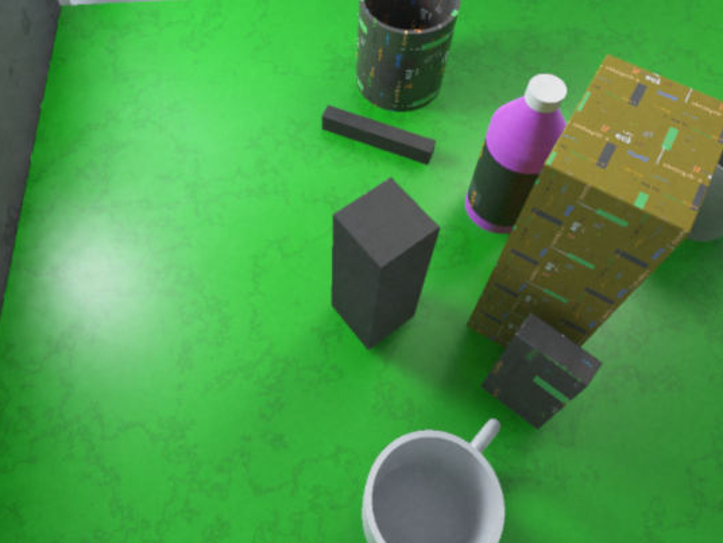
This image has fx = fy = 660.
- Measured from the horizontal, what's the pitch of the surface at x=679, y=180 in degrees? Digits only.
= 0
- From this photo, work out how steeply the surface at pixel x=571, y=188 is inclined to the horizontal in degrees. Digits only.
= 90
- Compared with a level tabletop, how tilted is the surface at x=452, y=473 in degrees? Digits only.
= 86
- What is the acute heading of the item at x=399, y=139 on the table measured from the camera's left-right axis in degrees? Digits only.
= 22
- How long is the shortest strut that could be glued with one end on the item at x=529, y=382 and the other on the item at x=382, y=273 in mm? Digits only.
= 84
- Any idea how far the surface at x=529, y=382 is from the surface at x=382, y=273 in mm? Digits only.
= 156
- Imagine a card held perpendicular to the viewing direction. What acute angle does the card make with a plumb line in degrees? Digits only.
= 64
